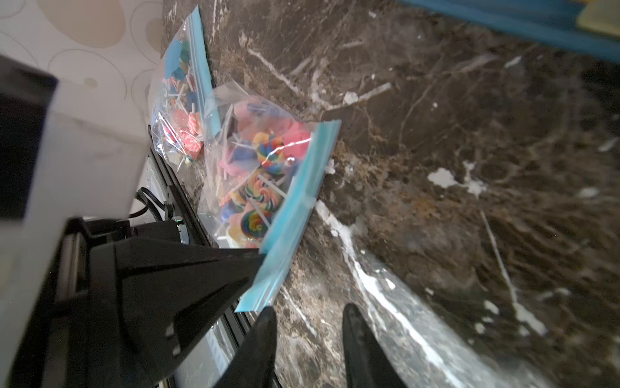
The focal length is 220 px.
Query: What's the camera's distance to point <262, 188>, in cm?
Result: about 16.7 cm
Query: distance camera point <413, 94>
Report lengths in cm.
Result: about 10.1 cm
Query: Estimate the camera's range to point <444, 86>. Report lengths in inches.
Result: about 3.6 in
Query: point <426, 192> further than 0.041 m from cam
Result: yep
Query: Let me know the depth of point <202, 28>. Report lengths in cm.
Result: about 25.7 cm
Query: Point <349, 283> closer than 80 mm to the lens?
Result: nope
